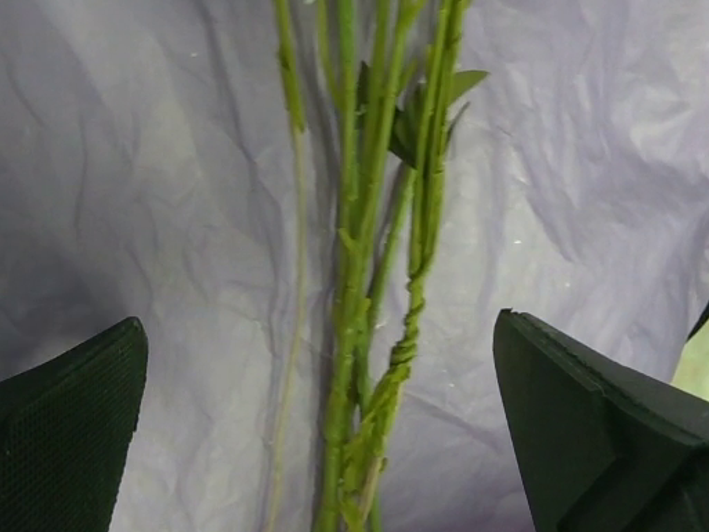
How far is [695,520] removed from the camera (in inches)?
2.86

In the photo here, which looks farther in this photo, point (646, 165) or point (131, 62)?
point (646, 165)

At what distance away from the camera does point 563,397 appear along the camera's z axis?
0.364 feet

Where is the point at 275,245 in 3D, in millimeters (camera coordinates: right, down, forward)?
(-26, -7, 194)

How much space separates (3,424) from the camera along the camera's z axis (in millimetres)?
79

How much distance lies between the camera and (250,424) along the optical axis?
0.681 feet

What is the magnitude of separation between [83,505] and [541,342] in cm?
9.3

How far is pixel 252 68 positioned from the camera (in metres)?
0.168

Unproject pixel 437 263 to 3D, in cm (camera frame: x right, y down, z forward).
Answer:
(3.2, -0.1, 23.8)

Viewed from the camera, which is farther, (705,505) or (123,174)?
(123,174)

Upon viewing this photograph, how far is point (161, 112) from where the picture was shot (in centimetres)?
15.8

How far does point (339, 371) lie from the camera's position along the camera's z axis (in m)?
0.208

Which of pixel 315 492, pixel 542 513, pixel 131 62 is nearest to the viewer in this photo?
pixel 542 513

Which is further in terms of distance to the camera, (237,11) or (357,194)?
(357,194)

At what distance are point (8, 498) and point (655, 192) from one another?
30.2 cm

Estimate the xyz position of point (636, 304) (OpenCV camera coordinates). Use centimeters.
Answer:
(14.7, 2.0, 31.9)

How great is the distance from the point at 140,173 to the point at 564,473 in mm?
126

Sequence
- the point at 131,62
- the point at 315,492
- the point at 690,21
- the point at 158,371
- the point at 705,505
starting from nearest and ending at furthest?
the point at 705,505
the point at 131,62
the point at 158,371
the point at 315,492
the point at 690,21

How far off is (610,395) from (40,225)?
137mm

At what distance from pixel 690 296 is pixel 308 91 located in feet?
1.005

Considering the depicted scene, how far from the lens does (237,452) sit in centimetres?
20.7

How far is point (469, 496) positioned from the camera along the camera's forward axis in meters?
0.300
